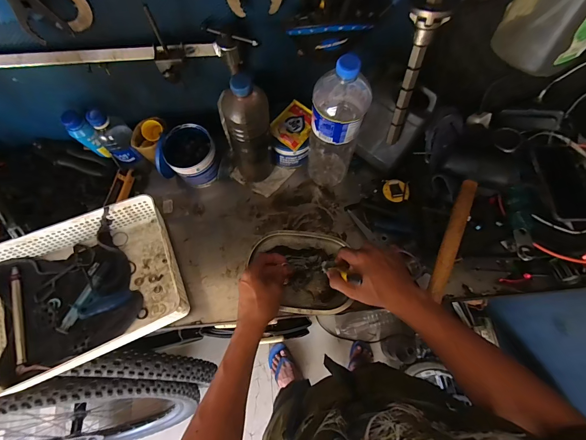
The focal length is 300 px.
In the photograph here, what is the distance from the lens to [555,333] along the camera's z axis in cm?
75.6

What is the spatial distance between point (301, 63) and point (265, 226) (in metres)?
0.323

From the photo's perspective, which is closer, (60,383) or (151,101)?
(151,101)

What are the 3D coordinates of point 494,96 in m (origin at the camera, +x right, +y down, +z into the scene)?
(0.391, -0.239, 0.586)

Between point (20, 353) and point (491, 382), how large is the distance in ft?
2.402

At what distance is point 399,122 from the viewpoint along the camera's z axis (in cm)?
55.2

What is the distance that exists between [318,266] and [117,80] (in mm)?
502

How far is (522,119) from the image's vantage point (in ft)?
1.981

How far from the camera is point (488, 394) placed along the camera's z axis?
1.215 ft

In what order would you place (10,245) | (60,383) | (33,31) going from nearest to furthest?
(33,31), (10,245), (60,383)

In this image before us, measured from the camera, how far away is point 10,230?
0.440 meters

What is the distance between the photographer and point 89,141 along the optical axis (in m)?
0.598

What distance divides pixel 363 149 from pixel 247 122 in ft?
0.956

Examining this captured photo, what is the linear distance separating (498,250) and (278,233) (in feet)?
1.462

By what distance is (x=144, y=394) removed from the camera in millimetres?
814

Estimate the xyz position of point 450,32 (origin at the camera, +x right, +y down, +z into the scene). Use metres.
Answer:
(0.257, -0.305, 0.493)

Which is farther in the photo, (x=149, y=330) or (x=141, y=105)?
(x=141, y=105)

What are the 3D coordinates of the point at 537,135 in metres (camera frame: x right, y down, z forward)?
(0.500, -0.173, 0.618)

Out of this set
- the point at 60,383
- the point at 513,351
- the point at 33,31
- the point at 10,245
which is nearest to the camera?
the point at 33,31

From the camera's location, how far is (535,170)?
1.857 feet

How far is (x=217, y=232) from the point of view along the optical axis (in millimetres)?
644

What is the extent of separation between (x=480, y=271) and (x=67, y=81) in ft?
2.770

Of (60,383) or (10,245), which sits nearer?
(10,245)
